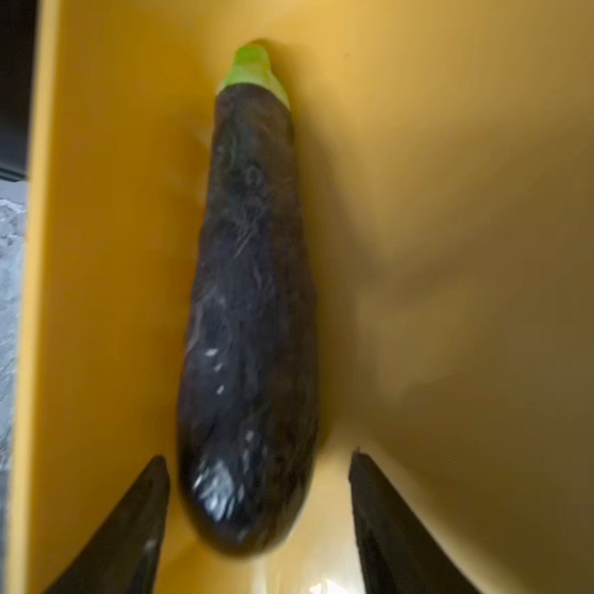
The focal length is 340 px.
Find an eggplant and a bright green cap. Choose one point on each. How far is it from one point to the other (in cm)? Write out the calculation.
Eggplant: at (248, 392), depth: about 8.5 cm
Bright green cap: at (251, 61), depth: about 11.2 cm
Difference across the image: about 9.2 cm
Depth difference = 11.2 - 8.5 = 2.7 cm
Straight-line distance = sqrt(difference across the image^2 + depth difference^2) = sqrt(9.2^2 + 2.7^2) = 9.6 cm
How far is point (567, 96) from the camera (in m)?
0.093
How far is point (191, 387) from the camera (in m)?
0.090
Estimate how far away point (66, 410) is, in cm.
7.9
